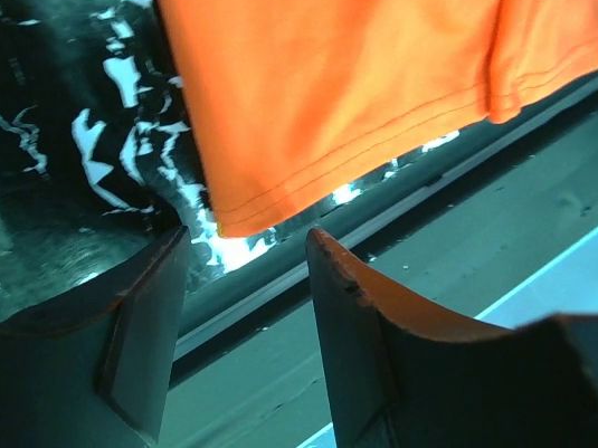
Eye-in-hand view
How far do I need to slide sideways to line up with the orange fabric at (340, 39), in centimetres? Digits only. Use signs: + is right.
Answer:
+3
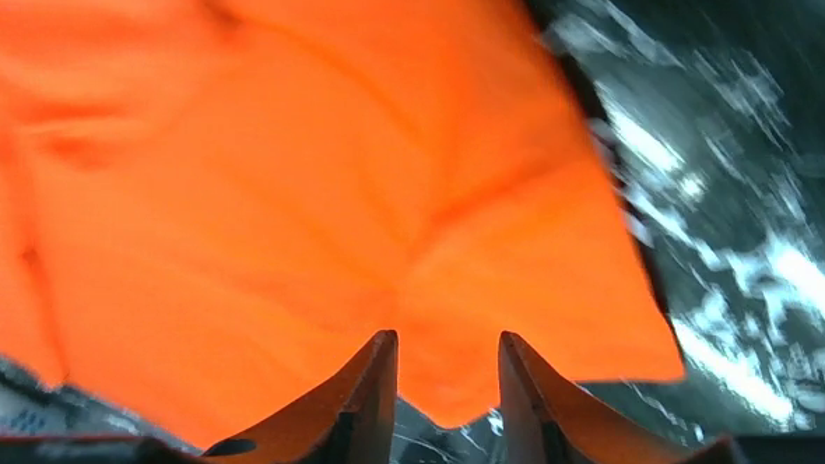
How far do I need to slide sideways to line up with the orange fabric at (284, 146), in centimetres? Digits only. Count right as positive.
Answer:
-7
